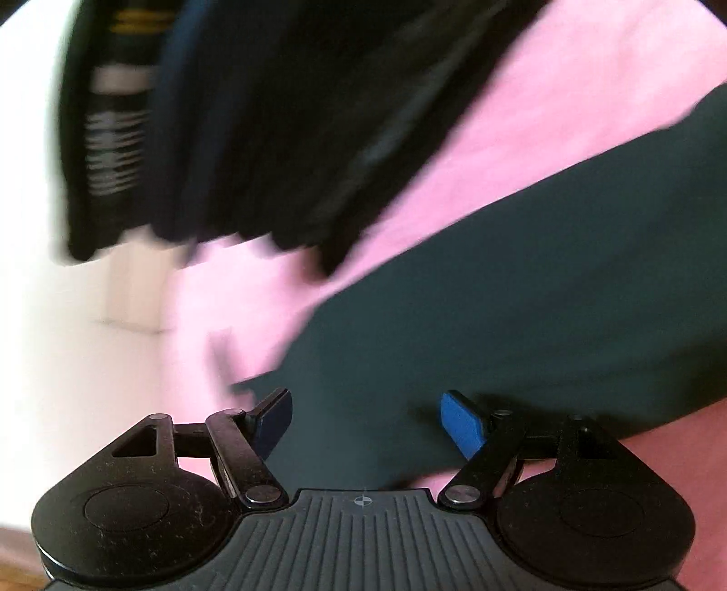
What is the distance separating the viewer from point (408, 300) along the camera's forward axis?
9.72 inches

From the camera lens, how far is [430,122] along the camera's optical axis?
23.0 centimetres

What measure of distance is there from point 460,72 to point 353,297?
8.40 inches

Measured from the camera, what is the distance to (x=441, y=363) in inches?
8.47

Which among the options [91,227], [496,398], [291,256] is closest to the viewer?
[496,398]

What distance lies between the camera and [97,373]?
1351 millimetres

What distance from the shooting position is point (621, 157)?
13.1 centimetres

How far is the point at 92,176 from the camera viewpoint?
215mm

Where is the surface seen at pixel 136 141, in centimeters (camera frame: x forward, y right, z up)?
(20.9, -18.3, 14.1)

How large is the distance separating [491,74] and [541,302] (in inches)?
7.35

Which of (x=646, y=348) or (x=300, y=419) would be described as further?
(x=300, y=419)

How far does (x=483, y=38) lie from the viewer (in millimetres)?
186

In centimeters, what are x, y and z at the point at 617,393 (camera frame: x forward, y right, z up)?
(12.7, 12.7, -4.0)

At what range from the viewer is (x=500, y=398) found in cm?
17.8

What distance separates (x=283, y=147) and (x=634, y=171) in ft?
0.785

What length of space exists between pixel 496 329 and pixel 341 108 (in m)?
0.190

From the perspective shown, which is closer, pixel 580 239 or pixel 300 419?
pixel 580 239

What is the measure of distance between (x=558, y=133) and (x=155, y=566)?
0.256 meters

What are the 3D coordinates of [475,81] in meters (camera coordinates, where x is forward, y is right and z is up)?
(0.207, 0.090, 0.178)

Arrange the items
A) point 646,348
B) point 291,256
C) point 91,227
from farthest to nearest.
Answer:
point 291,256 > point 91,227 > point 646,348

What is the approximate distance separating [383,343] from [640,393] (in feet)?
0.612

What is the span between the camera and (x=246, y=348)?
49.3 centimetres

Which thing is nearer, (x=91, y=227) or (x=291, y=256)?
(x=91, y=227)
